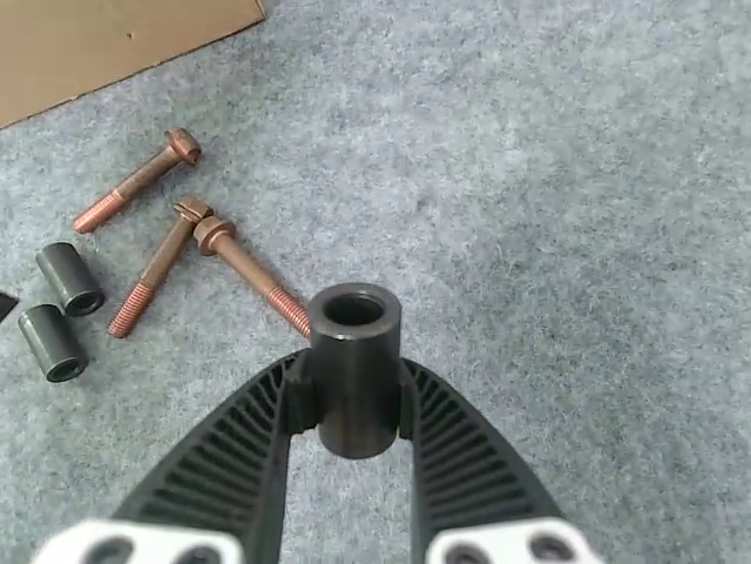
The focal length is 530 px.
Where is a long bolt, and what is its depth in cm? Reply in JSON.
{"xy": [181, 149], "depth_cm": 26.1}
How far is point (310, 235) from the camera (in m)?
0.252
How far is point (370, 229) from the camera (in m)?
0.248
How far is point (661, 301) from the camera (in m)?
0.217
